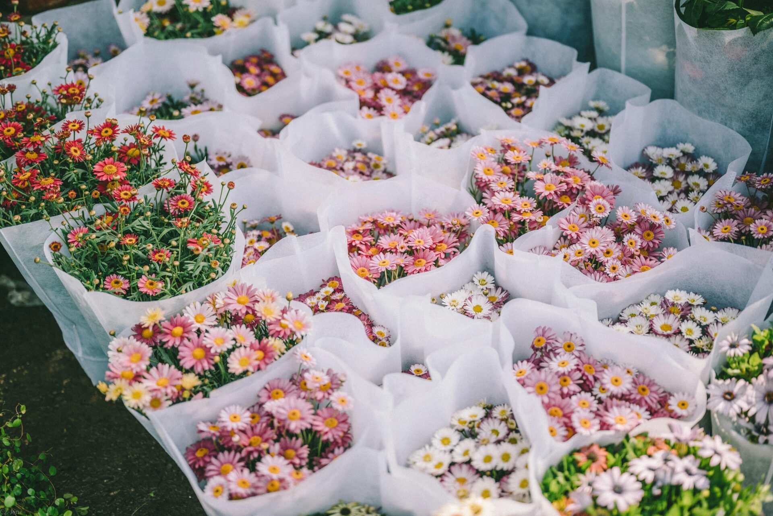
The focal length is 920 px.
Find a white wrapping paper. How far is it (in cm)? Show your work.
Location: (597, 348)
Endpoints: (496, 343), (705, 389)
Size in pixels = sqrt((705 - 496)^2 + (389 - 343)^2) = 214 px
True size ≈ 26.7 cm
Depth = focal length * true size / size in pixels = 920 * 26.7 / 214 = 114.8 cm
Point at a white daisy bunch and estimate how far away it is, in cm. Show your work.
Location: (676, 320)
Endpoints: (601, 320), (733, 320)
Size in pixels = 733 - 601 = 132 px
True size ≈ 17.0 cm
Depth = focal length * true size / size in pixels = 920 * 17.0 / 132 = 118.5 cm
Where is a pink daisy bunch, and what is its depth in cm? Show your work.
Location: (202, 347)
Endpoints: (98, 385), (300, 311)
Size in pixels = sqrt((300 - 98)^2 + (385 - 311)^2) = 215 px
True size ≈ 25.8 cm
Depth = focal length * true size / size in pixels = 920 * 25.8 / 215 = 110.4 cm
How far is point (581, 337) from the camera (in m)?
1.17
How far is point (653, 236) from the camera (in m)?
1.26
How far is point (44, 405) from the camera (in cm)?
139.9
